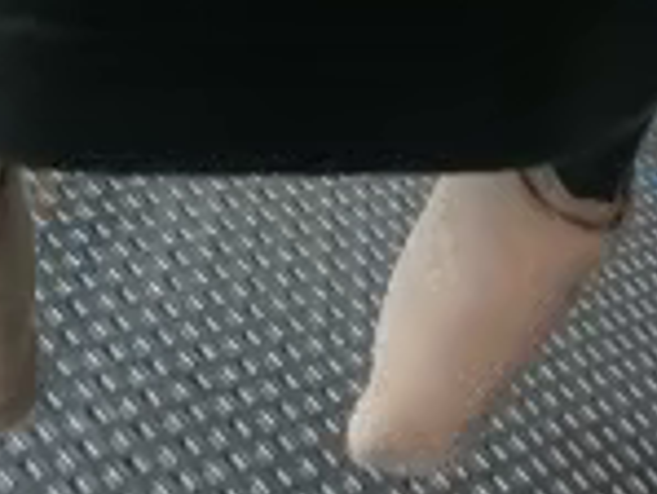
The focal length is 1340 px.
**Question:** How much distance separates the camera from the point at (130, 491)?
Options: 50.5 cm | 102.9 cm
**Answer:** 50.5 cm

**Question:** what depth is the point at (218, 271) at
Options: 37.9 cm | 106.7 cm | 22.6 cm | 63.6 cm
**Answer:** 63.6 cm

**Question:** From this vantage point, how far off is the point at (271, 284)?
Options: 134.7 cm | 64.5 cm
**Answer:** 64.5 cm

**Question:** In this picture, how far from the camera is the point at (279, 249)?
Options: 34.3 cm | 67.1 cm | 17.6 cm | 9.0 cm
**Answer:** 67.1 cm

